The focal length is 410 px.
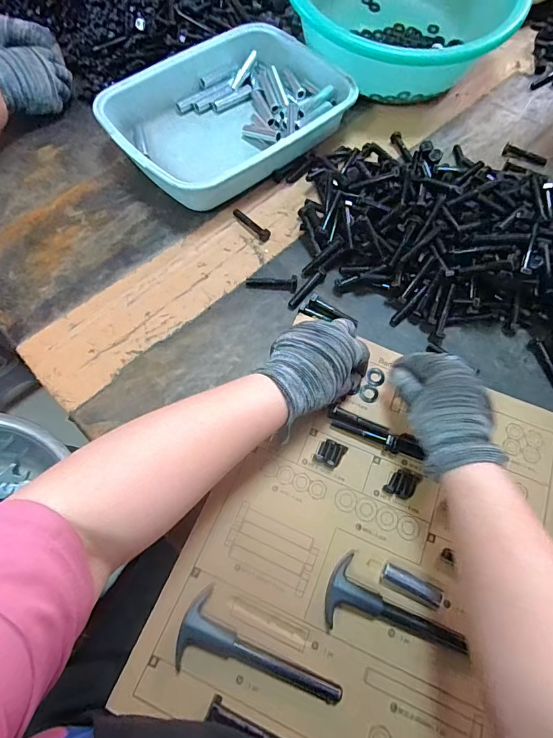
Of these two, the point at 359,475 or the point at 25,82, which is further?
the point at 25,82

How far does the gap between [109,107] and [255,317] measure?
1.192 ft

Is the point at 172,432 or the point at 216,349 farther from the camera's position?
the point at 216,349

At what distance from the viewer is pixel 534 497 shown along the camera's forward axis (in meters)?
0.38

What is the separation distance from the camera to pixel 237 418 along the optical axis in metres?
0.31

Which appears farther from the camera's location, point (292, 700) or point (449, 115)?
point (449, 115)

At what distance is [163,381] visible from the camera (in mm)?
442

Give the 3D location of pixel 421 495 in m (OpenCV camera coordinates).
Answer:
(0.134, 0.117, 0.380)

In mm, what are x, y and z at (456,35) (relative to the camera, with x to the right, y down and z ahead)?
(305, -566, 695)

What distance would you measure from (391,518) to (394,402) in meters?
0.11

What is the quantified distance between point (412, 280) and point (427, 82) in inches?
13.63

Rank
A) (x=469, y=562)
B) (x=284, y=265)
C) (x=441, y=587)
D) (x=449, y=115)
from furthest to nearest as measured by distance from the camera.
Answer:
(x=449, y=115), (x=284, y=265), (x=441, y=587), (x=469, y=562)

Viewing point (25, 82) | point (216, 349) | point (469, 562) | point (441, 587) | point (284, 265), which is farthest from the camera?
point (25, 82)

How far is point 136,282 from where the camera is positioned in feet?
1.63

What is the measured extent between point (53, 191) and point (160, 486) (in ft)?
1.62

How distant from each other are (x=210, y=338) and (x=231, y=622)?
27.7 cm

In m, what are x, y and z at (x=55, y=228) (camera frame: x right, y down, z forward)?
(-0.288, -0.183, 0.534)

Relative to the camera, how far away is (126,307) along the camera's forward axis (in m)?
0.48

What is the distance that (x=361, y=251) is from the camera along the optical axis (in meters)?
0.48

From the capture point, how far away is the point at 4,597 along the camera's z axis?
19.3cm

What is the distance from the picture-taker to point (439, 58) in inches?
22.54

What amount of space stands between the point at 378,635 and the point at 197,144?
63.9 cm

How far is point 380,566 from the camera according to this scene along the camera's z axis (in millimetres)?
355
